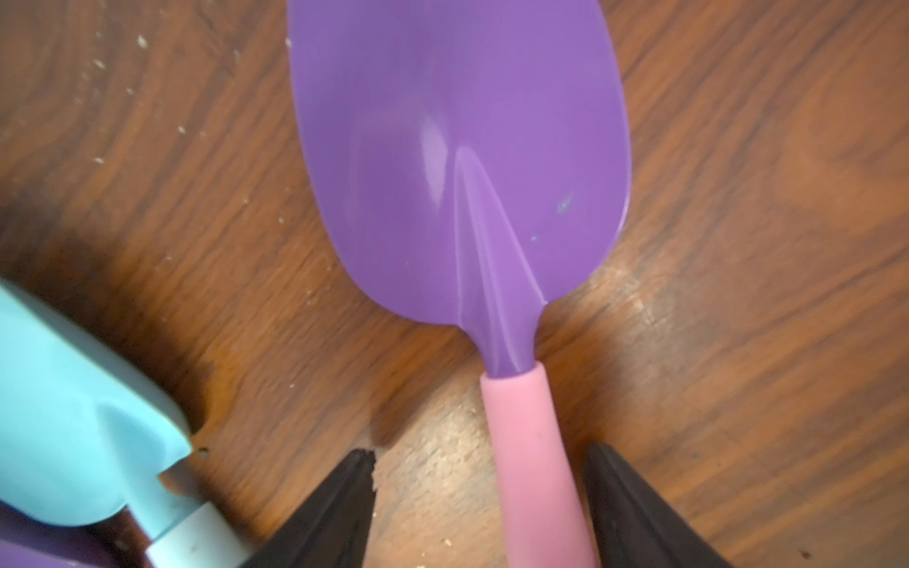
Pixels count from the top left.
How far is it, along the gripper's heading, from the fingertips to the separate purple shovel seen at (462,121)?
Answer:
2.6 cm.
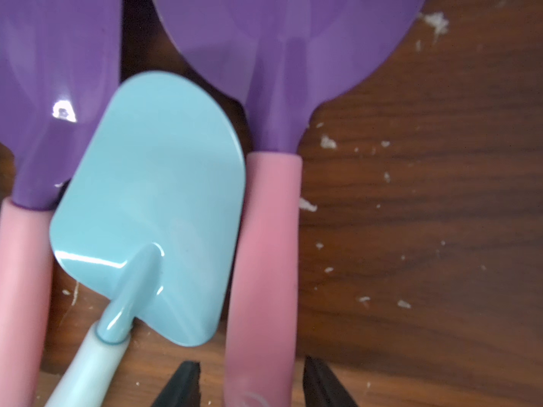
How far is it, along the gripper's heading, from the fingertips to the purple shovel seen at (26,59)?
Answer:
3.8 cm.
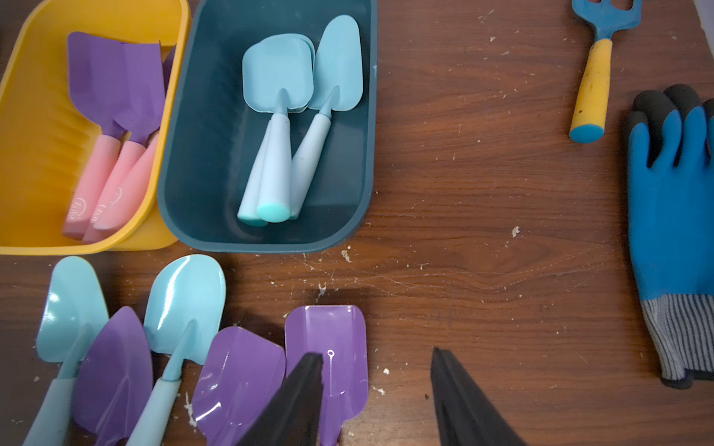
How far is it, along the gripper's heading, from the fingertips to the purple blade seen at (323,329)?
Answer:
9.1 cm.
